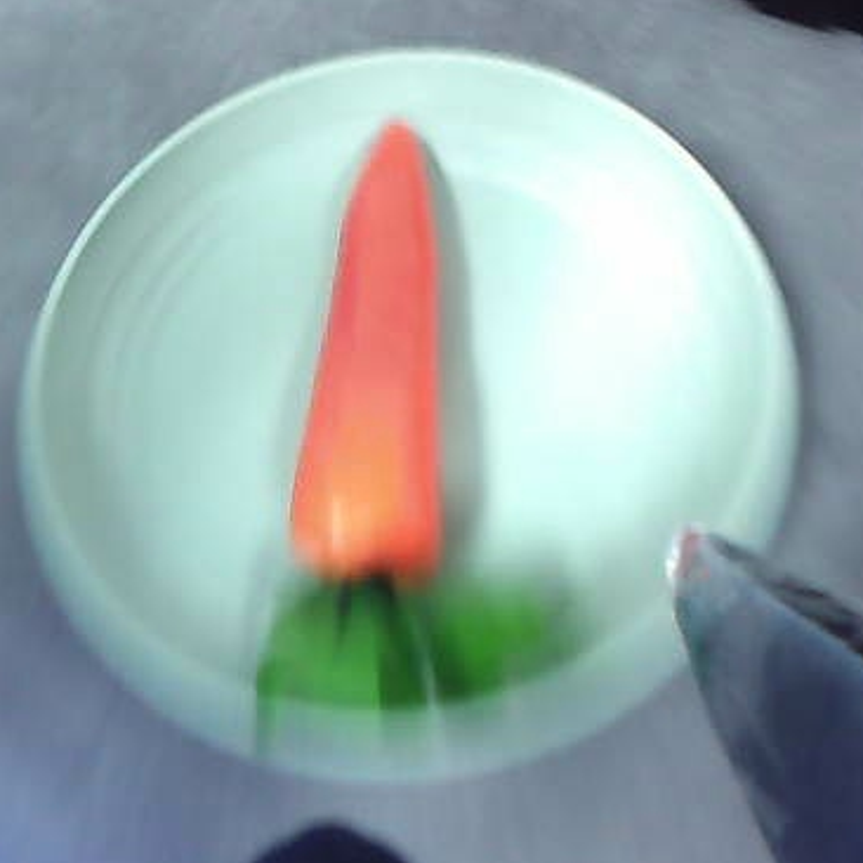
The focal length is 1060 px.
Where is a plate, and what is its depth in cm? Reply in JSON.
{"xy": [602, 328], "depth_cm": 29.1}
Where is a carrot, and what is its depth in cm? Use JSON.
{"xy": [378, 354], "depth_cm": 26.7}
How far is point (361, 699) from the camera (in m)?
0.232
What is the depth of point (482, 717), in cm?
25.7
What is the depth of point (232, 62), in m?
0.353
